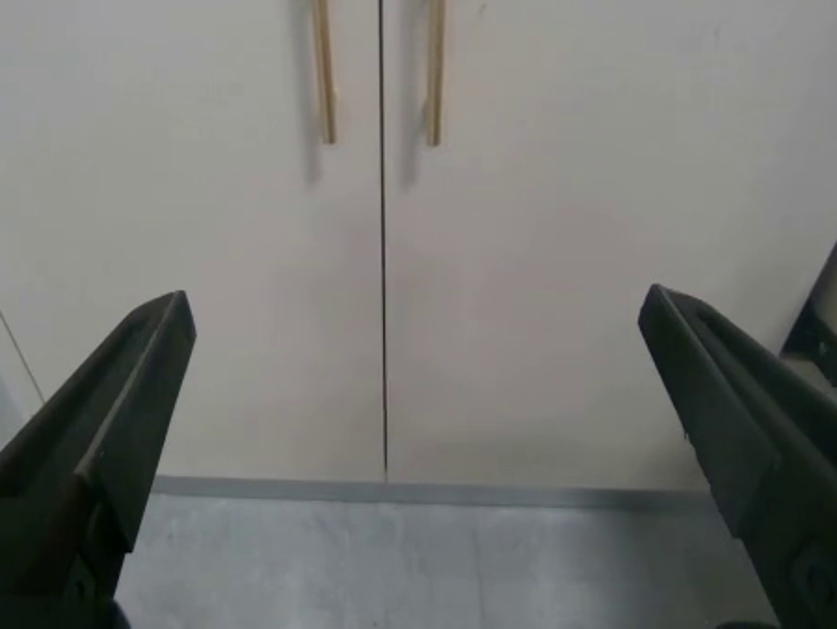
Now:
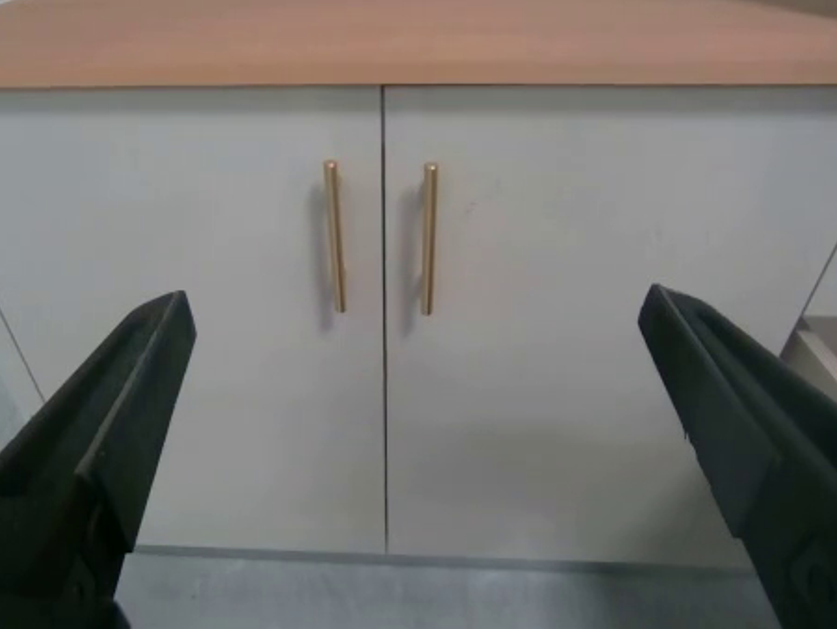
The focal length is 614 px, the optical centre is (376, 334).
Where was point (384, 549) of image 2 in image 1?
[382, 478]
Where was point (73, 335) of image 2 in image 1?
[18, 193]
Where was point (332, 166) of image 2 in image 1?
out of view
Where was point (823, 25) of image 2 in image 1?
out of view
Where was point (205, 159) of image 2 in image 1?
out of view
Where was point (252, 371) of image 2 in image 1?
[228, 238]
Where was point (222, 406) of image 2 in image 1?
[195, 287]
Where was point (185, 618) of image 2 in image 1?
[161, 559]
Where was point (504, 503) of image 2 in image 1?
[520, 414]
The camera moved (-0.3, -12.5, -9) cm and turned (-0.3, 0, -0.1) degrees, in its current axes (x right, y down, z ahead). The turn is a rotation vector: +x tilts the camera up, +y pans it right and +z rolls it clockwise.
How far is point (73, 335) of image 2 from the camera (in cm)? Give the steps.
Same point in image 1: (18, 193)
Lens distortion: small
Corrected for the turn = (18, 193) rotated by (0.3, 0, 0.1) degrees = (18, 189)
Disparity in y = 189 - 335 = -146 px
Pixels from centre = 189 - 334 = -145 px
Depth = (focal length * move down - pixels from centre * move ahead) / disparity = (614 * (-12.5) - (-145) * (-9)) / (-146) = (-7675 - 1305) / (-146) = -8980 / (-146) = 61.5 cm
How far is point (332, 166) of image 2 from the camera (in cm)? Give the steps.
Same point in image 1: out of view, so can't triangulate
Estimated depth ≈ 44.7 cm
